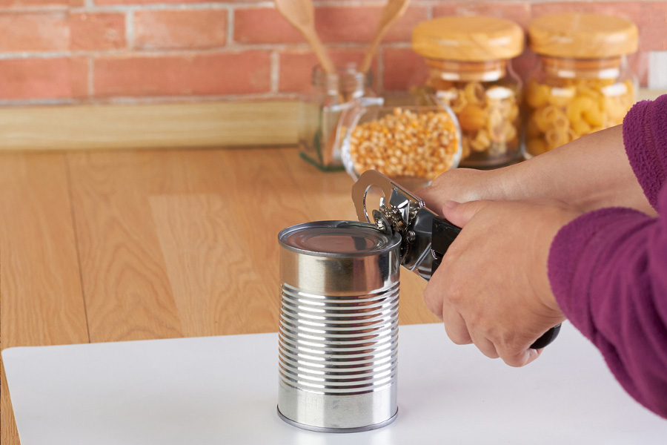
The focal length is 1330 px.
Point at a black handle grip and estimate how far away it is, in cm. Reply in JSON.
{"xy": [439, 251], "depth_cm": 79.6}
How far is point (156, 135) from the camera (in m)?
1.509
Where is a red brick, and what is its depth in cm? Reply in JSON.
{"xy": [183, 74], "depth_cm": 150.3}
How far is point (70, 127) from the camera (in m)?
1.477
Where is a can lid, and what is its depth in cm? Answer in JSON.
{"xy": [337, 239], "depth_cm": 78.2}
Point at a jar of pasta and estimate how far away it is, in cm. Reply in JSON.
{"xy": [474, 83], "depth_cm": 138.4}
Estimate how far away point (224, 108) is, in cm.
151.3
